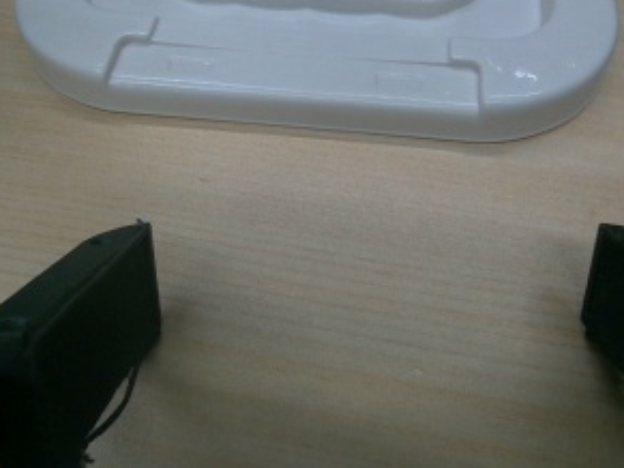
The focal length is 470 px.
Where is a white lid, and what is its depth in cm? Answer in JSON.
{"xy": [324, 50], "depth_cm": 12.7}
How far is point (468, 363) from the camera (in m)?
0.096
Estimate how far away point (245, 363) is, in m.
0.096
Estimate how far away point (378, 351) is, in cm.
9.7
